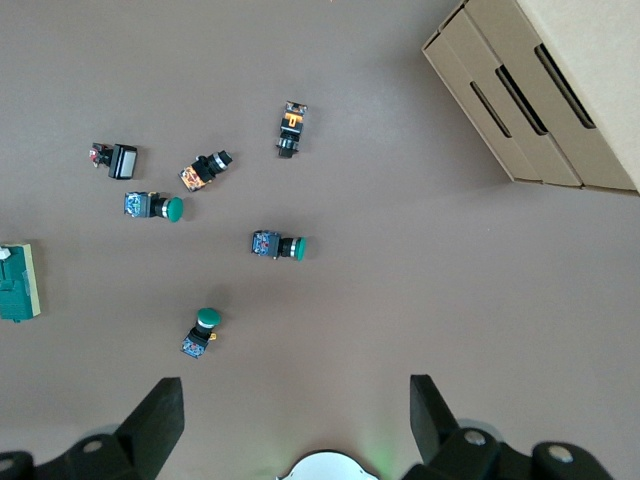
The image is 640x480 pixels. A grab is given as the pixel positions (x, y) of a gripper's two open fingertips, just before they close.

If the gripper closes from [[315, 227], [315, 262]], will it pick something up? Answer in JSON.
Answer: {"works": false, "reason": "misses"}

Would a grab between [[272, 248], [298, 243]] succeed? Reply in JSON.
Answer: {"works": false, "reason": "too_narrow"}

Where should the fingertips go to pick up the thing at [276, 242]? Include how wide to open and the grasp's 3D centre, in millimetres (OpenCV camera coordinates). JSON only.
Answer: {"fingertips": [[277, 260], [282, 226]], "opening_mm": 56, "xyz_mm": [-66, 3, 604]}

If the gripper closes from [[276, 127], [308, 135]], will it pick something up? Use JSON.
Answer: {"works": true}

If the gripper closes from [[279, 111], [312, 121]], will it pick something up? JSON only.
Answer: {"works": true}

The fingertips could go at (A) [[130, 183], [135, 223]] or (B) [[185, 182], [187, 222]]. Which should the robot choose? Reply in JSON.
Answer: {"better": "A", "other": "slips"}

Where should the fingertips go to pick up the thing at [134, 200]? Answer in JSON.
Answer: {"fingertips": [[155, 222], [158, 186]]}

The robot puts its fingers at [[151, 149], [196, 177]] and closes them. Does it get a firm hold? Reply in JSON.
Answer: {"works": false, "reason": "finger_hits_object"}

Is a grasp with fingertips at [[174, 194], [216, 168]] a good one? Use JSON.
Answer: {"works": false, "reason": "finger_hits_object"}

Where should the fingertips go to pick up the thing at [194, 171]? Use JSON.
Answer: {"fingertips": [[195, 153], [220, 183]]}

